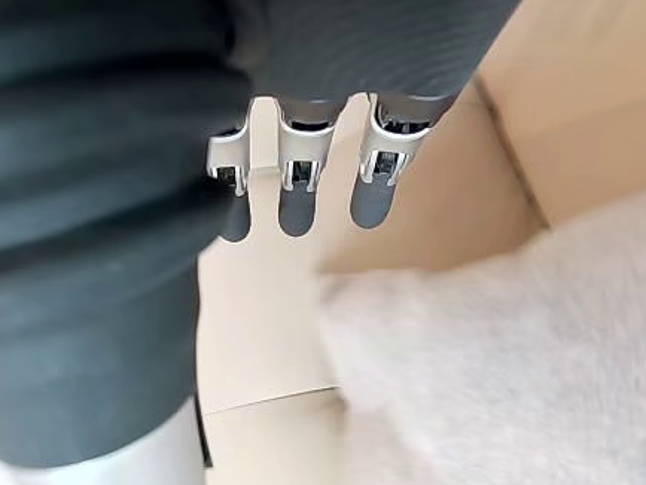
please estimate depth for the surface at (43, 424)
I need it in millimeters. about 60 mm
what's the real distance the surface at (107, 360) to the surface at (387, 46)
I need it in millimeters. about 66 mm
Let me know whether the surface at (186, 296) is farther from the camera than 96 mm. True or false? false
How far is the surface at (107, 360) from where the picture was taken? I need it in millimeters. about 58 mm
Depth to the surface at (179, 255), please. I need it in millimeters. about 59 mm
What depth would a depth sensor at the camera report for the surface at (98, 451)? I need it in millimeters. about 65 mm
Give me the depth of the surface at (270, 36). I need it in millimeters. about 68 mm
